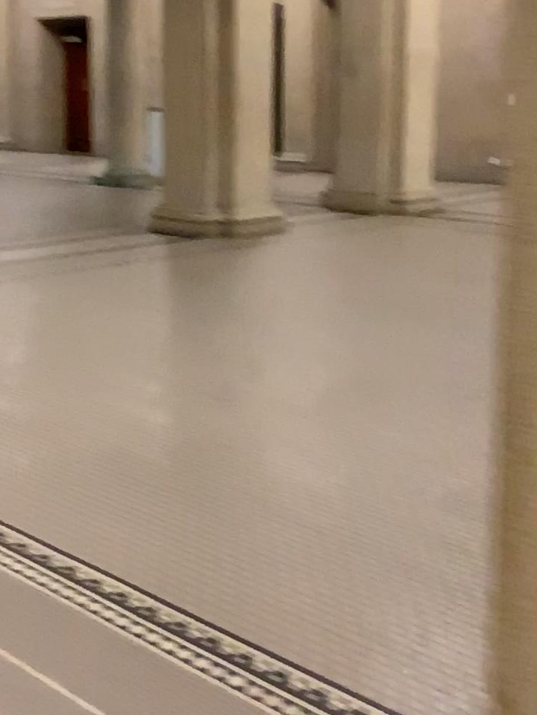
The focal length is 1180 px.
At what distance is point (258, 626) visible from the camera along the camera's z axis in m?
3.30

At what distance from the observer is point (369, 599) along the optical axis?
11.4 ft

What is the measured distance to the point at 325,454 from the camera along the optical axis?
4667 millimetres

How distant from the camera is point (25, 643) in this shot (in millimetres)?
3182

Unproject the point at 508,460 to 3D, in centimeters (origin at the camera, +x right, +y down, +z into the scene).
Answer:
(19, 8, 97)

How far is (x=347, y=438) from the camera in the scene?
15.9 feet

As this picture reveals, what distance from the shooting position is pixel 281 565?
3695 mm

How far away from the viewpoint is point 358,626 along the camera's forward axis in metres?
3.31

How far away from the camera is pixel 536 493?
0.95 meters

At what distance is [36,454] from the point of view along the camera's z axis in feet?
15.1

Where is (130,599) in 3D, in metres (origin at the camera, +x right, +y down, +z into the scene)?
(-0.40, 0.69, 3.45)
